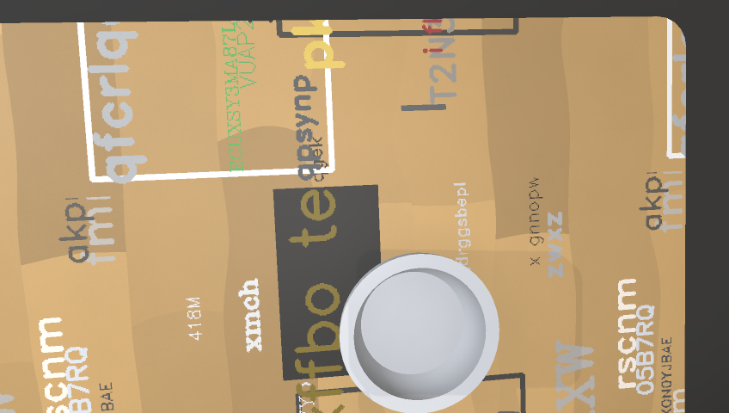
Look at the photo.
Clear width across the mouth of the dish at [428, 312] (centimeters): 4.7
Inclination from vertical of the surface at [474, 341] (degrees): 15
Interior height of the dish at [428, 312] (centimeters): 1.4
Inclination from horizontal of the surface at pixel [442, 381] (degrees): 74
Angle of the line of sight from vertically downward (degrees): 8
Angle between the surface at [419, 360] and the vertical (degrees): 90
